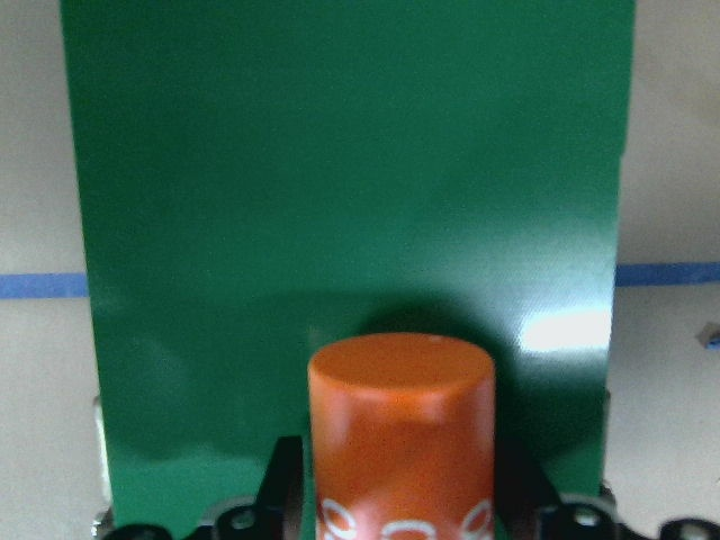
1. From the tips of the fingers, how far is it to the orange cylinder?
5.8 cm.
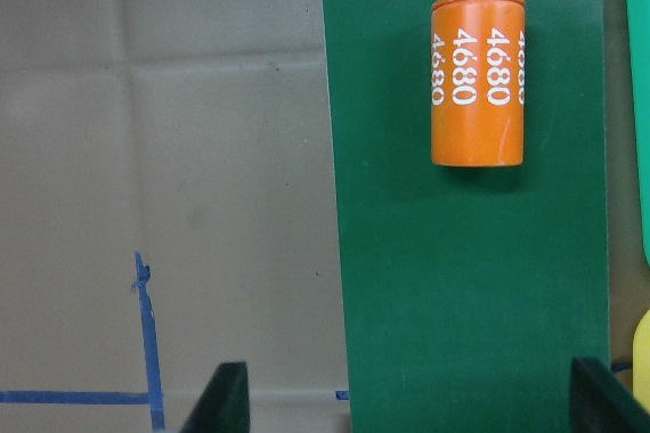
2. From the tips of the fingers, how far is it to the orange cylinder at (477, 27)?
16.3 cm.
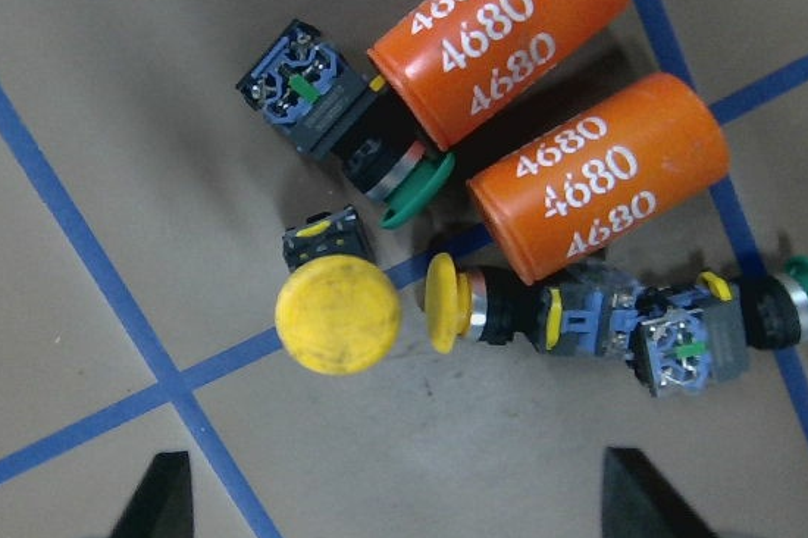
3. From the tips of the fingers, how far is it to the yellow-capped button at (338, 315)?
5.4 cm.
